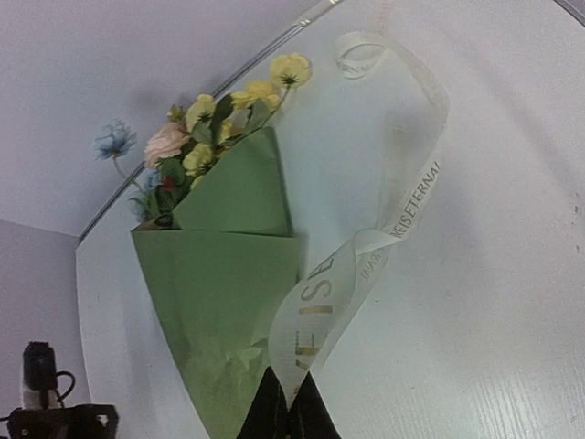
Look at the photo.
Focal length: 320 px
1. Can you tell how far the spot at pixel (388, 309) is from the camera?
A: 3.8 inches
B: 10.8 inches
C: 6.4 inches
B
2. Can you tell how far the olive paper at (215, 275) is from the camera?
A: 24.8 inches
B: 13.3 inches
B
3. Can you tell how far the spot at pixel (106, 243) is from the camera?
A: 9.8 inches
B: 15.6 inches
C: 25.0 inches
C
4. Can you tell how far the spot at pixel (360, 300) is from the camera?
A: 24.2 inches
B: 11.5 inches
B
5. Can you tell how far the table at (494, 320) is from the camera?
A: 8.6 inches
B: 18.1 inches
A
6. Can you tell how far the spot at pixel (280, 24) is from the camera?
A: 9.8 inches
B: 17.6 inches
B
